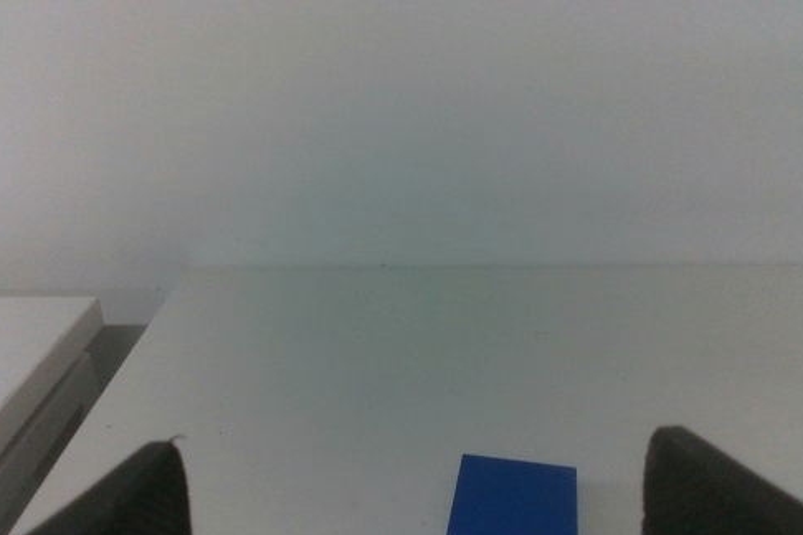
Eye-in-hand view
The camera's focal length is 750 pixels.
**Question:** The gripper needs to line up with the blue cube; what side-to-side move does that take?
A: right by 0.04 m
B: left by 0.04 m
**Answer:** A

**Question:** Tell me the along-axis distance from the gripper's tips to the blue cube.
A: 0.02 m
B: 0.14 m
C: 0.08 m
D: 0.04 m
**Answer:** B

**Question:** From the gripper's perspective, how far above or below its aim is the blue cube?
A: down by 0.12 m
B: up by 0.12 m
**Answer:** A

